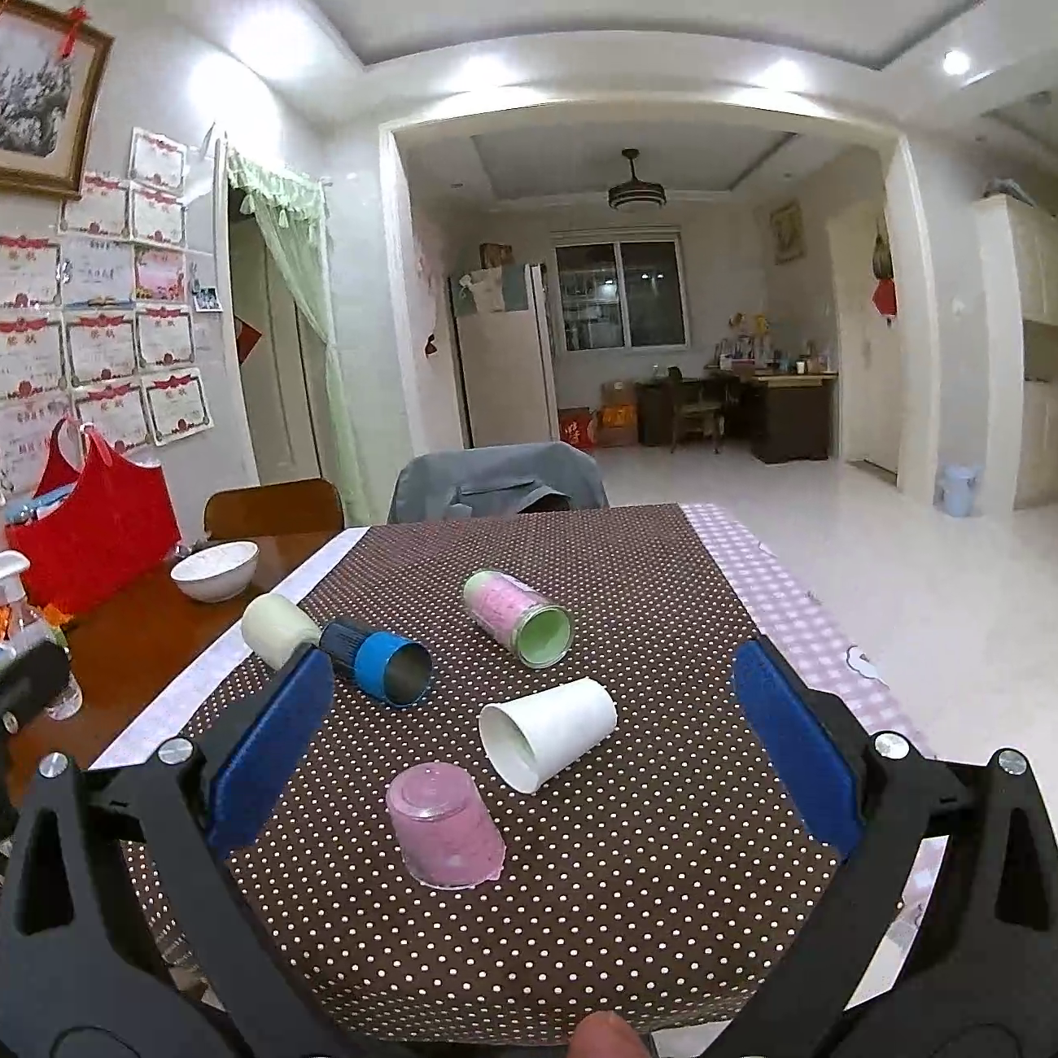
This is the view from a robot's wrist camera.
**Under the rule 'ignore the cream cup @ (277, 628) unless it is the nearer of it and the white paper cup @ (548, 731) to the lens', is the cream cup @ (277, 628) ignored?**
yes

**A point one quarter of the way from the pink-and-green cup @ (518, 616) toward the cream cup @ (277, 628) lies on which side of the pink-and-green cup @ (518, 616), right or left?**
left

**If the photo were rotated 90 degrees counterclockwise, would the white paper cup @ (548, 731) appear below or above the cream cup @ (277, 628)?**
above

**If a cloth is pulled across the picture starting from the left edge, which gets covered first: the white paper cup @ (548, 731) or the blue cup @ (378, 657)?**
the blue cup

